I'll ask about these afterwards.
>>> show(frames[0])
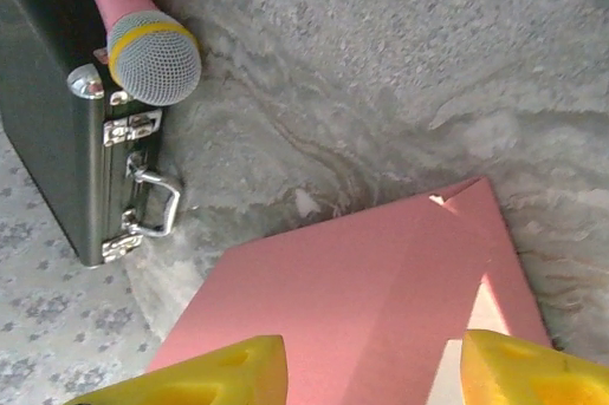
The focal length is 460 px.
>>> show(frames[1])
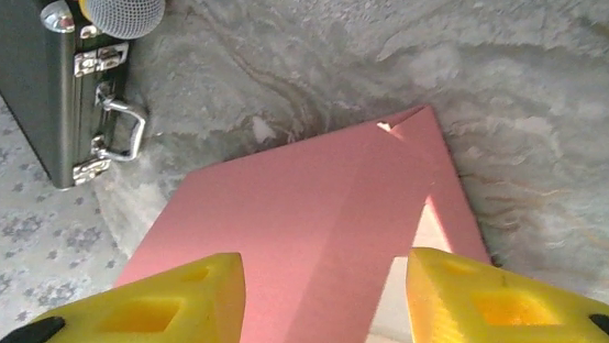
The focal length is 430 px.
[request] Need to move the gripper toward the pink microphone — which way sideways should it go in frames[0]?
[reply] Left
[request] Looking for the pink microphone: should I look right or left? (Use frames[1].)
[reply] Left
